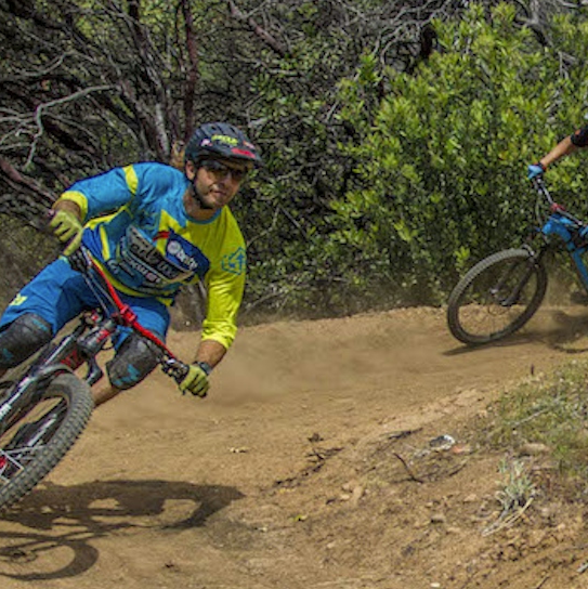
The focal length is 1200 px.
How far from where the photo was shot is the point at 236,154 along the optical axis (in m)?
6.70

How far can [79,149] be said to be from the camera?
664 inches

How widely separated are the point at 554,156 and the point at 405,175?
285 cm

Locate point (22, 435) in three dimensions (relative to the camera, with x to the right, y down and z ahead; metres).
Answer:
(-1.48, 0.77, 6.50)

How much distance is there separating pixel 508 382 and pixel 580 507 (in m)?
2.68

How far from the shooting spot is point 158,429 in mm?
9933

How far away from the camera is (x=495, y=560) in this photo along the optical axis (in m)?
6.23

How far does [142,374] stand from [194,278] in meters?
0.75

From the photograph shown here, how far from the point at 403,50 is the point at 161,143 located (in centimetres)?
376

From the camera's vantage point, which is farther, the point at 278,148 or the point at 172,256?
the point at 278,148

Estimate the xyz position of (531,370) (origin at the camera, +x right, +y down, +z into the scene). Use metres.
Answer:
(1.76, 0.57, 8.91)

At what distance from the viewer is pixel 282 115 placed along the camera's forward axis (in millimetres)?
16195

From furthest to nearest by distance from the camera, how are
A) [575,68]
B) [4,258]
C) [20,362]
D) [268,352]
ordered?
[4,258] → [575,68] → [268,352] → [20,362]

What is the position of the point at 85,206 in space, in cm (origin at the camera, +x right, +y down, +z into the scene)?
(-116, -48, 678)

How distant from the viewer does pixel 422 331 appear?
11.9 m

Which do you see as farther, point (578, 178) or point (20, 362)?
point (578, 178)

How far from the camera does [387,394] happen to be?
1006cm

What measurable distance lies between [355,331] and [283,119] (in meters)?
5.12

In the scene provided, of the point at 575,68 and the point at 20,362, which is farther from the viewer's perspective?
the point at 575,68

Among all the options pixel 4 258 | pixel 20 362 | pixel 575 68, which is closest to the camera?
pixel 20 362

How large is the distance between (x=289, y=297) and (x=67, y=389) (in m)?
9.23

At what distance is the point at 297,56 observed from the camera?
1619 cm

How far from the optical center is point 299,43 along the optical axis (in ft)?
53.4
